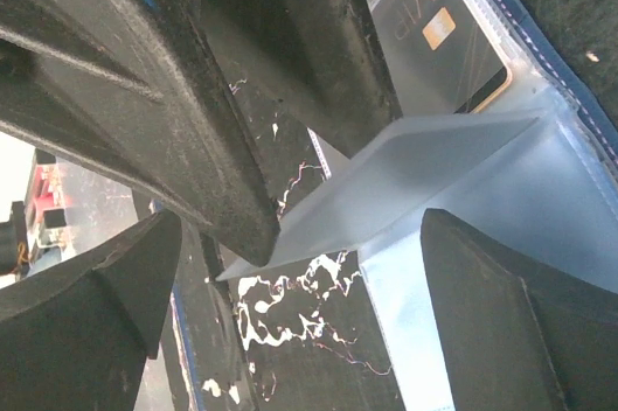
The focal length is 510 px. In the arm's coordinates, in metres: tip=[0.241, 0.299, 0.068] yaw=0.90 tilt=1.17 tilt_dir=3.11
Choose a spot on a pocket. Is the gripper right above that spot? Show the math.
Pocket: at (442, 43)
Going straight down, the gripper lands at: (408, 198)
Offset right in the picture ≈ 0.019 m
Offset up in the picture ≈ 0.052 m
Picture right, in the arm's axes = (cos(yaw), sin(yaw)) = (cos(0.90), sin(0.90)) = (0.622, 0.783)
Picture up, in the arm's axes = (-sin(yaw), cos(yaw)) = (-0.783, 0.622)
Move = offset right × picture right + offset up × picture up = 0.019 × (0.622, 0.783) + 0.052 × (-0.783, 0.622) = (-0.029, 0.047) m
New position = tip + move = (0.241, 0.299) + (-0.029, 0.047) = (0.212, 0.346) m
Distance to move = √((-0.029)² + 0.047²) = 0.055 m
Lined up (within 0.02 m)? 0.055 ≥ 0.02, so no
